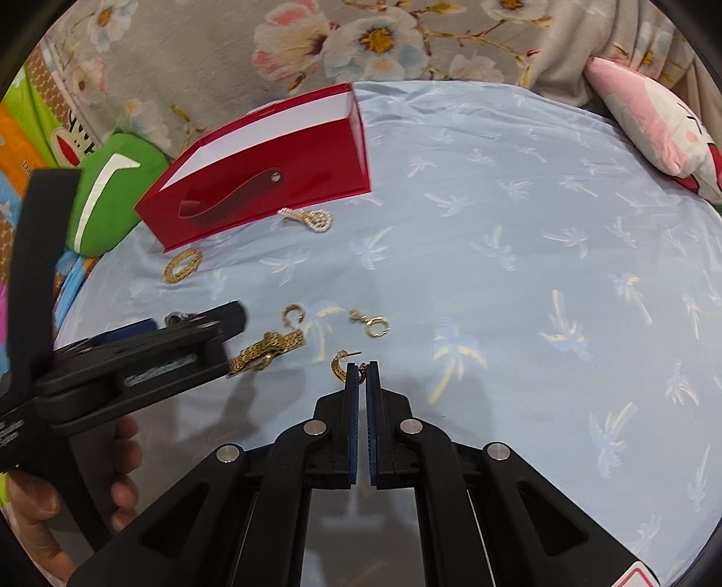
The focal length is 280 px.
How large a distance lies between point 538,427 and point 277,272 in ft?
0.778

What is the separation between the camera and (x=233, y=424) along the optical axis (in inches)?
6.60

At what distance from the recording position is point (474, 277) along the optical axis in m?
0.198

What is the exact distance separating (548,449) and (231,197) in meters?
0.355

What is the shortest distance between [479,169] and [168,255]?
441 millimetres

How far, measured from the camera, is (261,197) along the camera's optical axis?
30.0 centimetres

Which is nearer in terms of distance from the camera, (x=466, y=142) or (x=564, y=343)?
(x=564, y=343)

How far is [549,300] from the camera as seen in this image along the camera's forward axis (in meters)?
0.171

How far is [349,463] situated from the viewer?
0.068 m

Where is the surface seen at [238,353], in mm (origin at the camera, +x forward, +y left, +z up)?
(204, 98, -39)

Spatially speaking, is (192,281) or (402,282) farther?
(192,281)

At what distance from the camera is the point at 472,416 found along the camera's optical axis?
0.463 ft

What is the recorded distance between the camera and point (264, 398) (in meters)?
0.175

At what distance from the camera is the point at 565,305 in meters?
0.165

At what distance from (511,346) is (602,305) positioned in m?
0.093

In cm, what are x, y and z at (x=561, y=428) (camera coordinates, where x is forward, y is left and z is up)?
(12.0, -11.6, -7.3)

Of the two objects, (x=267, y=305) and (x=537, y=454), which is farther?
(x=267, y=305)

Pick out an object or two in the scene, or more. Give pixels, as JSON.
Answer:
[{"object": "gold hoop earring", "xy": [338, 366]}]
